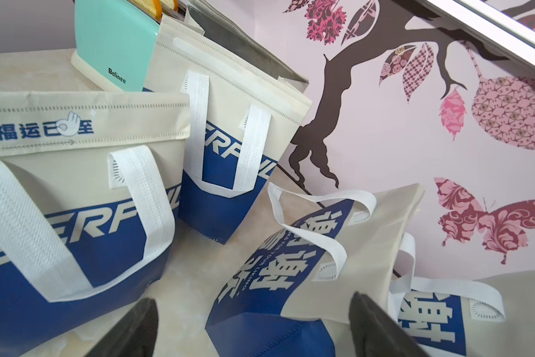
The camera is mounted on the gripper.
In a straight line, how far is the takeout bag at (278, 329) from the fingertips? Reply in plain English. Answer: Around 18.2 cm to the takeout bag at (278, 329).
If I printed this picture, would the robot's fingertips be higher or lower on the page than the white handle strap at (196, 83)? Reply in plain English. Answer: In the picture, the robot's fingertips appear lower than the white handle strap at (196, 83).
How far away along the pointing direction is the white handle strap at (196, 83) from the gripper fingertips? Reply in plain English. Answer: 24.1 cm forward.
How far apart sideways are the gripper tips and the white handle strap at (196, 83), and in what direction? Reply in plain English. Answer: For the white handle strap at (196, 83): 6.9 cm left.
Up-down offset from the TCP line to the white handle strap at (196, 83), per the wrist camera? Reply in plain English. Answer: Approximately 4.0 cm up.
